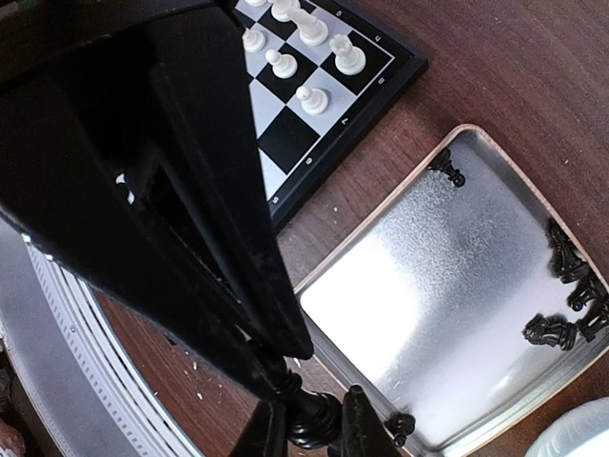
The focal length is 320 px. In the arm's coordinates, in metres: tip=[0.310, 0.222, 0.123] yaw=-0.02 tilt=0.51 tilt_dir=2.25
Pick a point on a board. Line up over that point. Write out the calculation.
Board: pixel (303, 147)
Where the gripper would land: (314, 399)
Gap right in the picture ≈ -0.038 m
Gap up in the picture ≈ 0.098 m
Picture right, in the arm's axes = (cos(yaw), sin(yaw)) = (cos(-0.02), sin(-0.02)) = (1.000, -0.020)
Picture up, in the arm's axes = (-sin(yaw), cos(yaw)) = (0.020, 1.000)
Move = gap right * picture right + gap up * picture up = -0.038 * (1.000, -0.020) + 0.098 * (0.020, 1.000) = (-0.036, 0.099) m
Goal = tip + move = (0.310, 0.222) + (-0.036, 0.099) = (0.274, 0.321) m
Length of the move = sqrt((-0.036)^2 + 0.099^2) = 0.105 m
Lined up before the move (within 0.02 m)? 0.105 >= 0.02, so no
